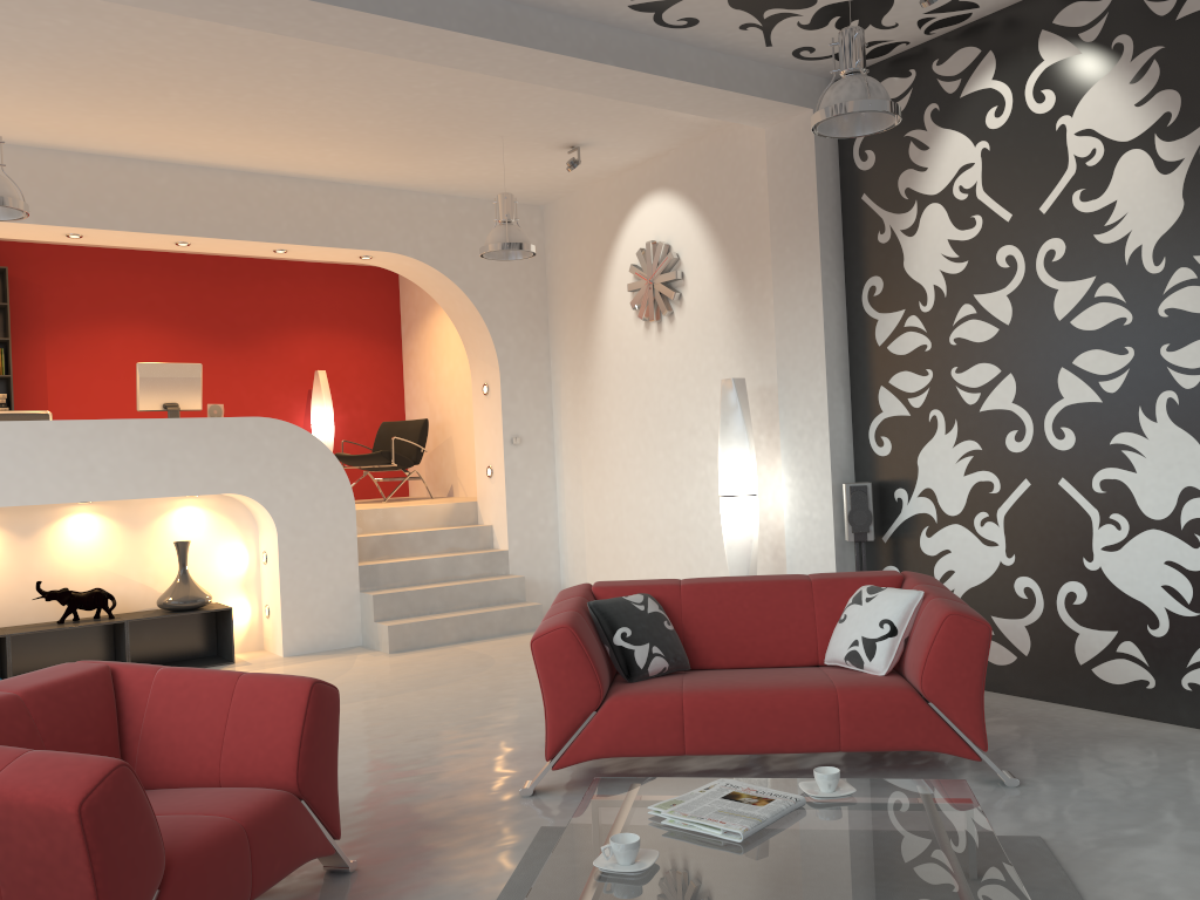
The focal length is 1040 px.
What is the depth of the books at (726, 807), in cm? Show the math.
Endpoints: (648, 811), (804, 799)
True size ≈ 44.9 cm
Size in pixels = √((804 − 648)² + (811 − 799)²) = 156 px
Depth = focal length × true size ÷ size in pixels = 1040 × 44.9 ÷ 156 = 299.3 cm
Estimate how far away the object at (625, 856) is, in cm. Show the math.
Endpoints: (594, 859), (657, 859)
True size ≈ 15.9 cm
Size in pixels = 657 − 594 = 63 px
Depth = focal length × true size ÷ size in pixels = 1040 × 15.9 ÷ 63 = 262.5 cm
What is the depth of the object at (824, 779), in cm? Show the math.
Endpoints: (802, 792), (851, 785)
True size ≈ 14.9 cm
Size in pixels = √((851 − 802)² + (792 − 785)²) = 49 px
Depth = focal length × true size ÷ size in pixels = 1040 × 14.9 ÷ 49 = 316.2 cm
